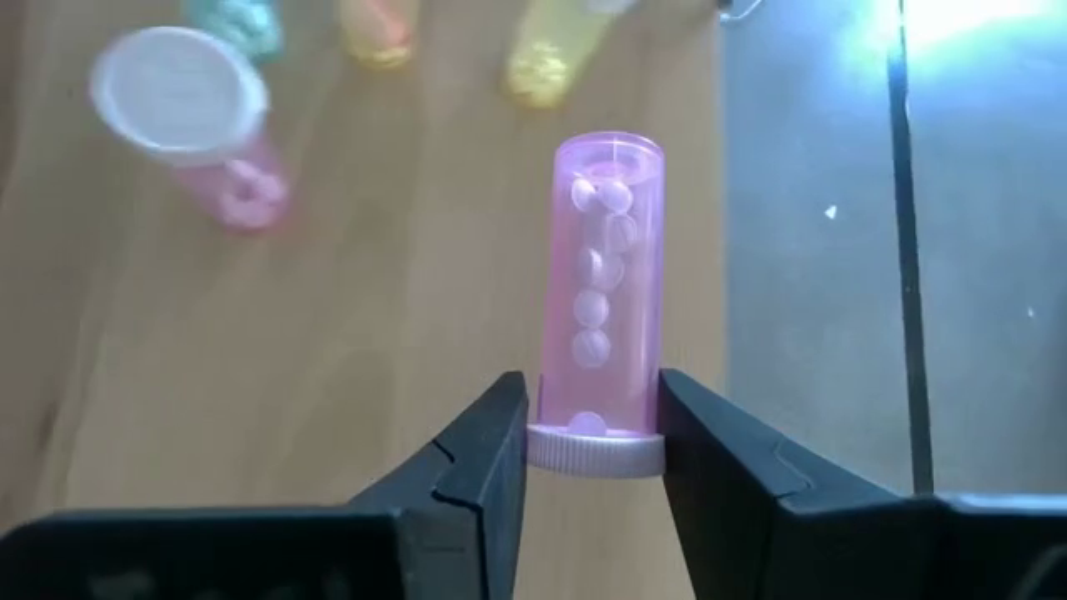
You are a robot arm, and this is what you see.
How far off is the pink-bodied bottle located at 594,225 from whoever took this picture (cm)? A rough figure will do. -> 11 cm
